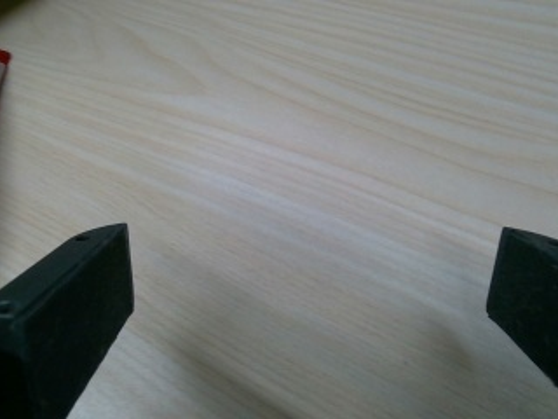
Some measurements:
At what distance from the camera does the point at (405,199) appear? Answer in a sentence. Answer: The depth at the point at (405,199) is 13.2 cm.
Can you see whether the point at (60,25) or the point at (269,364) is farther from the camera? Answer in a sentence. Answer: Between the point at (60,25) and the point at (269,364), the one lying at greater depth is the point at (60,25).
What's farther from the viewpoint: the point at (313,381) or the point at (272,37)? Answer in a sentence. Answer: Of the point at (313,381) and the point at (272,37), the one farther from the camera is the point at (272,37).
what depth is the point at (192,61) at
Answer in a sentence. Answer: The image puts the point at (192,61) at a depth of 16.9 cm.
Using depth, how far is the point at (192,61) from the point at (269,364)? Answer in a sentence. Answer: The 3D distance between the point at (192,61) and the point at (269,364) comes to 13.1 cm.
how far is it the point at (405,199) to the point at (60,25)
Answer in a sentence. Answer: The segment joining the point at (405,199) and the point at (60,25) has a length of 18.6 cm.
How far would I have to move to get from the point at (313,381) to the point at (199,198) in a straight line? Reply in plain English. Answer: Straight-line distance, the point at (313,381) to the point at (199,198): 7.0 cm.
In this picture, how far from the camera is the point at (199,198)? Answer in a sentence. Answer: Along the camera's viewing axis, the point at (199,198) is 13.4 cm out.
